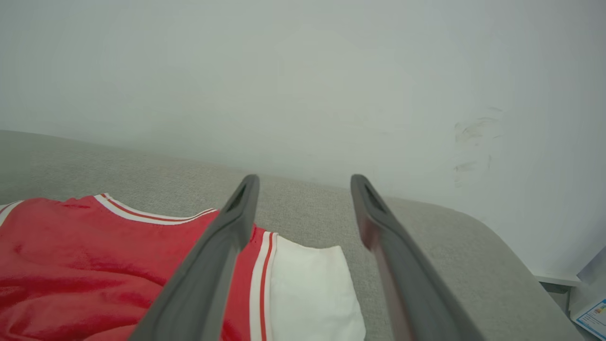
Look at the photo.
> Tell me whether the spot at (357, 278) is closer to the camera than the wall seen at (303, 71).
Yes.
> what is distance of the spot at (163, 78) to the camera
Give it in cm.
Estimated at 53.6 cm.
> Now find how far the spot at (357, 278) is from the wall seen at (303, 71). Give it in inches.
It comes to 16.3 in.
